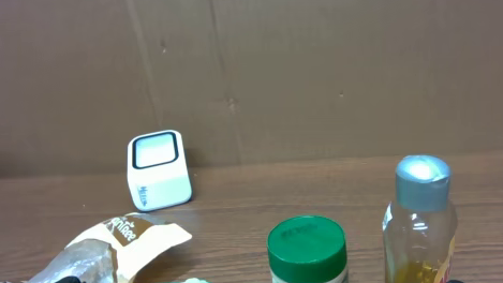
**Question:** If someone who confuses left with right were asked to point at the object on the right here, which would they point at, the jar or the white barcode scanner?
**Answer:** The white barcode scanner

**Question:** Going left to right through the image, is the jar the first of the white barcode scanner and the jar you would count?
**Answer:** No

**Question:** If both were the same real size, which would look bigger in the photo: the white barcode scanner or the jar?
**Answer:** The jar

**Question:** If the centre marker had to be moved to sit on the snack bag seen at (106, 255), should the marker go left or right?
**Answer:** Left

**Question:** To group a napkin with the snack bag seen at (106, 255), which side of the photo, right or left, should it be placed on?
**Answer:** Left

